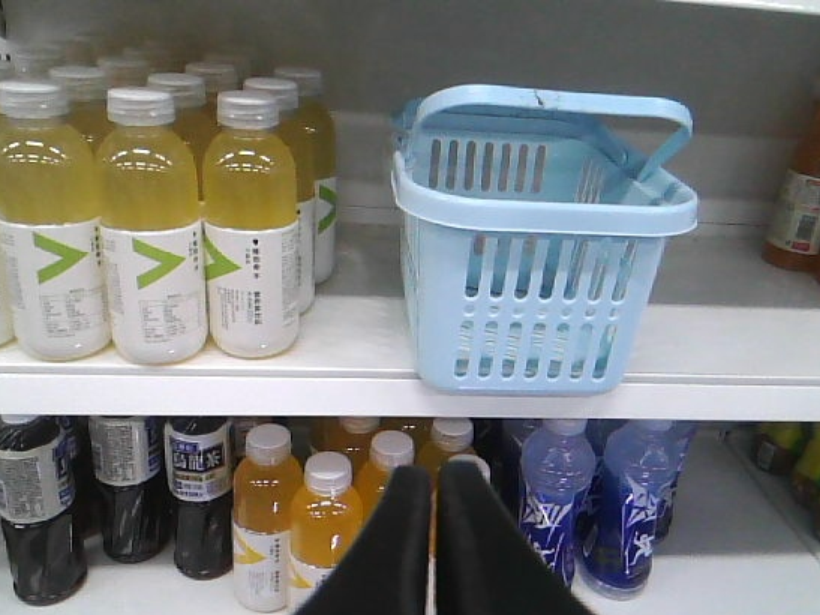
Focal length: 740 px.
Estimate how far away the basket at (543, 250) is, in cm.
51.0
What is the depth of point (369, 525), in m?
0.093
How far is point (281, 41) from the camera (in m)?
0.772
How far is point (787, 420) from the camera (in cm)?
60.2
